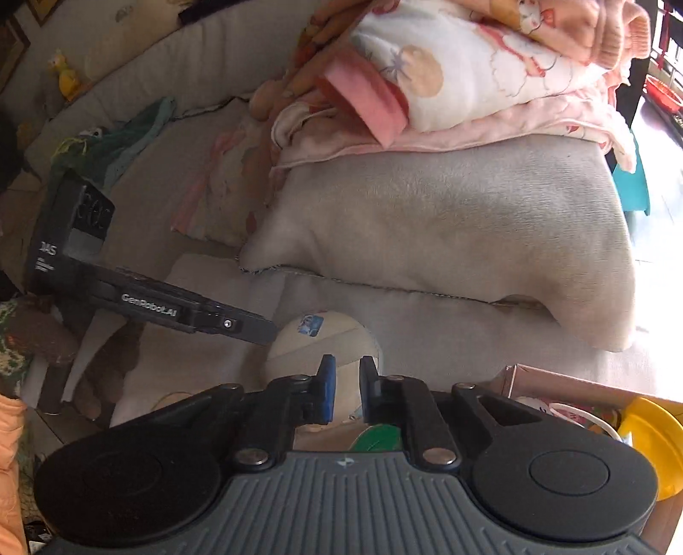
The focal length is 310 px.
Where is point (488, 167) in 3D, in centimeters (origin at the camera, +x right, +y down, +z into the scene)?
(8.5, -7.0, 16.5)

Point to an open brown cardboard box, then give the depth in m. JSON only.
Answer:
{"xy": [567, 379], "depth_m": 0.154}

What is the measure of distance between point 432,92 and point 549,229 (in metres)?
0.10

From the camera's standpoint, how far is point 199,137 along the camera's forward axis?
65.2 cm

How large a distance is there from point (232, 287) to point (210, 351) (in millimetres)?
74

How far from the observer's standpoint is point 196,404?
0.07 m

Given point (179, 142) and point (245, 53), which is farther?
point (179, 142)

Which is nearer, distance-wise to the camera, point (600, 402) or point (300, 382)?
point (300, 382)

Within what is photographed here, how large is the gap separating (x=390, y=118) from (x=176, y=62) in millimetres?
888

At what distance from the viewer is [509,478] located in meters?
0.05

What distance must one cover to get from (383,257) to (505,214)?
0.308 ft

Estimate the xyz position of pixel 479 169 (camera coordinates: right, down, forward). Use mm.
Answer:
(79, -69, 166)

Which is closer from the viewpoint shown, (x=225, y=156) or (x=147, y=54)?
(x=225, y=156)

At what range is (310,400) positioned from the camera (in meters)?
0.09

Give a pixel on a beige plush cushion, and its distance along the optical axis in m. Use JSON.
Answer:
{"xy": [448, 226], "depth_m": 0.183}

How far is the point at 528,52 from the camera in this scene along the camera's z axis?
0.12 m

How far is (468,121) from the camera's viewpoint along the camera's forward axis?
155mm

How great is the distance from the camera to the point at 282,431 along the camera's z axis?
2.49 inches

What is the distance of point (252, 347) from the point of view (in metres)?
0.29
